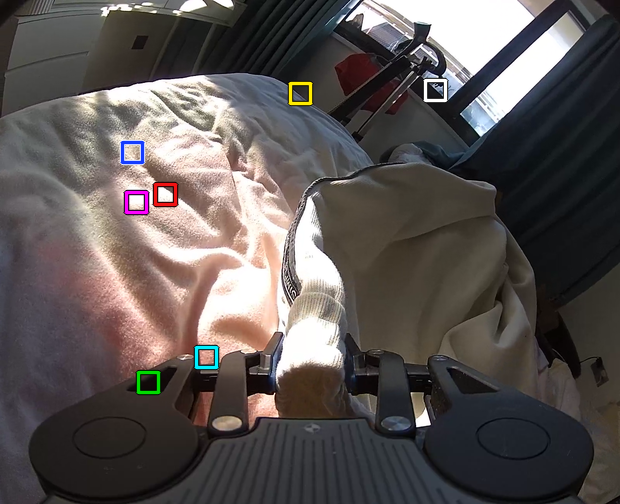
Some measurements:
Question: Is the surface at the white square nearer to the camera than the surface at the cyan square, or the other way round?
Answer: the surface at the cyan square

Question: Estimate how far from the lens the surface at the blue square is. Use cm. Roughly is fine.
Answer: approximately 20 centimeters

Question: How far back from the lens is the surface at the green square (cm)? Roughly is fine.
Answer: approximately 8 centimeters

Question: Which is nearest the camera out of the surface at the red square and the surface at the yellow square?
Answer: the surface at the red square

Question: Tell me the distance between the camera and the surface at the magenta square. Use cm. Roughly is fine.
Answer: approximately 18 centimeters

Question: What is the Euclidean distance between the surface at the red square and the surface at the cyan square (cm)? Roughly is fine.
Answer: approximately 14 centimeters

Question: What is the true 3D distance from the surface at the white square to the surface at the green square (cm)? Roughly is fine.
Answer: approximately 180 centimeters

